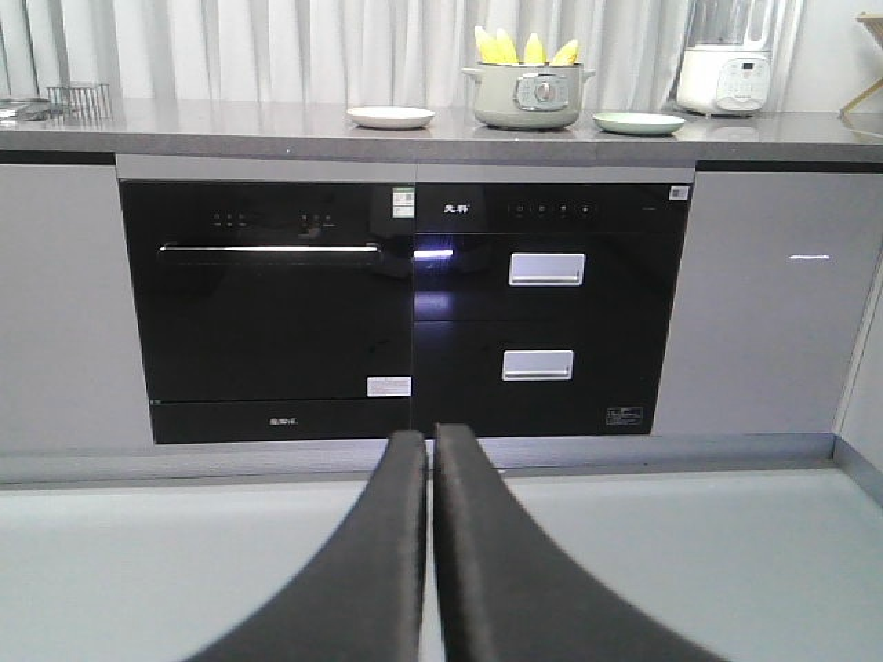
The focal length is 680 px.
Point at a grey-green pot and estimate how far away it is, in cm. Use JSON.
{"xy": [526, 97], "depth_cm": 143.0}
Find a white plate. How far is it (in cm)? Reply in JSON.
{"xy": [391, 117], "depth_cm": 144.2}
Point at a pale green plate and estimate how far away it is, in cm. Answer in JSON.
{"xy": [638, 123], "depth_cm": 143.5}
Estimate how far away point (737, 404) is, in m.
1.669
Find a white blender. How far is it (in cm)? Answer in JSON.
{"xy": [725, 69], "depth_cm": 176.9}
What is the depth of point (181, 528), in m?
1.476
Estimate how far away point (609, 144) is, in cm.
138.9
